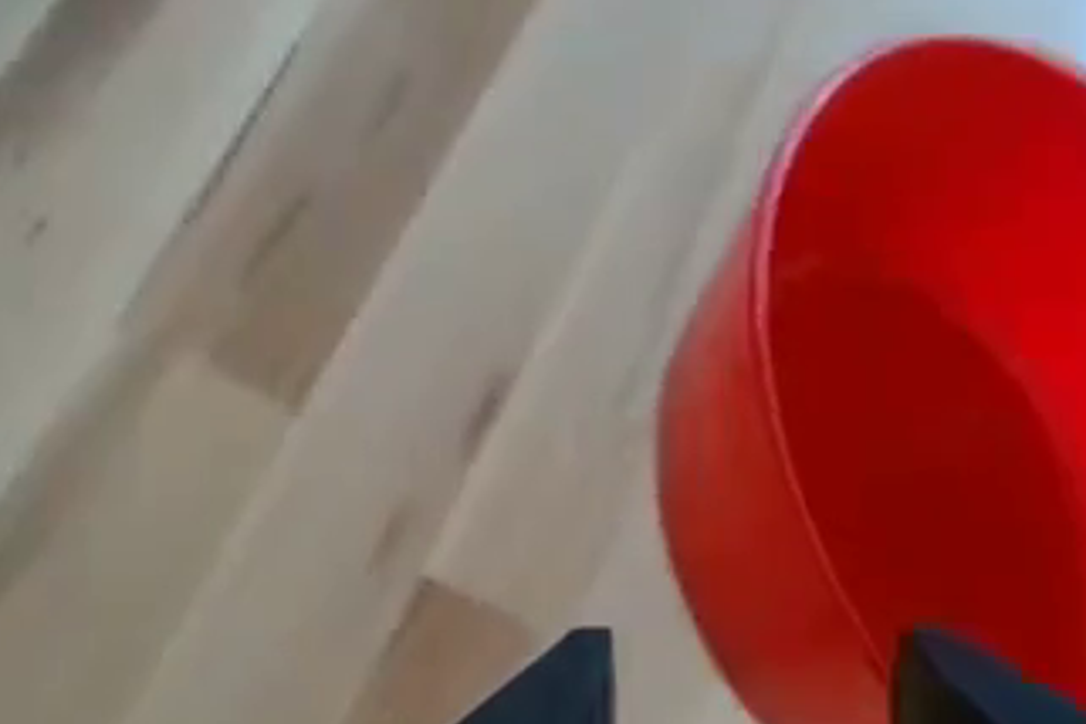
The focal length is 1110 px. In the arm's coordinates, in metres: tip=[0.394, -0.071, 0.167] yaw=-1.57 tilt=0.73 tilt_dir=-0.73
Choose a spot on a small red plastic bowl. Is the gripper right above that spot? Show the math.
Small red plastic bowl: at (992, 346)
Where the gripper would land: (328, 667)
Offset right in the image ≈ 0.081 m
Offset up in the image ≈ 0.056 m
Image right, in the arm's axes = (cos(yaw), sin(yaw)) = (cos(-1.57), sin(-1.57)) = (0.001, -1.000)
Image up, in the arm's axes = (-sin(yaw), cos(yaw)) = (1.000, 0.001)
Move = offset right × image right + offset up × image up = 0.081 × (0.001, -1.000) + 0.056 × (1.000, 0.001) = (0.056, -0.081) m
Target = tip + move = (0.394, -0.071) + (0.056, -0.081) = (0.450, -0.152) m
Distance to move = √(0.056² + (-0.081)²) = 0.098 m
Lined up (within 0.02 m)? 0.098 ≥ 0.02, so no
